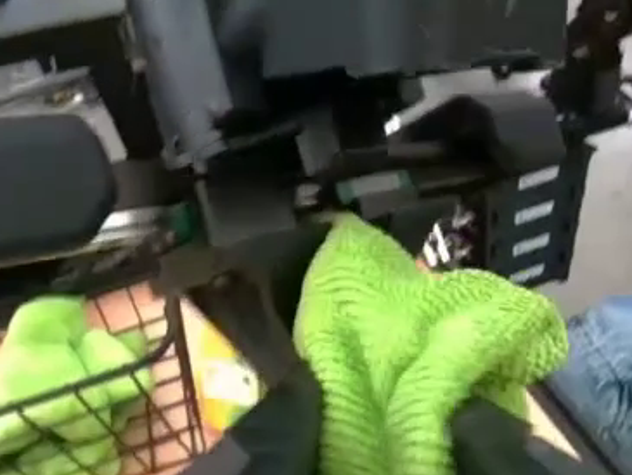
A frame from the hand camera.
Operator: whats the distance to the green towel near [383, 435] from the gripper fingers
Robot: 21 mm.
